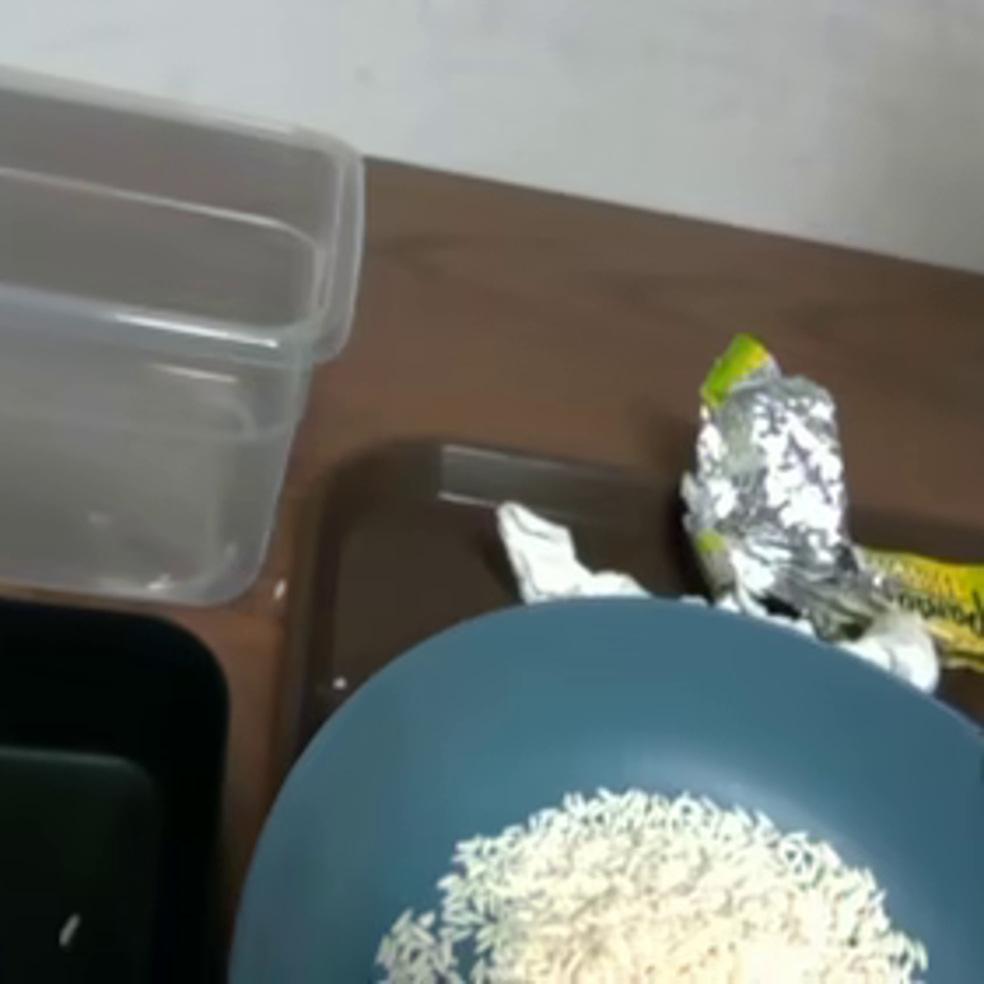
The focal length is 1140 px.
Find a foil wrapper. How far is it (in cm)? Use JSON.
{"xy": [768, 488], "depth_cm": 36.7}
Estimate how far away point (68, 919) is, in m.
0.239
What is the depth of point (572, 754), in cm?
28.7
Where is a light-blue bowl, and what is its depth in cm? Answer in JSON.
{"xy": [586, 691], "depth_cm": 28.6}
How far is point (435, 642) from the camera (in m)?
0.266
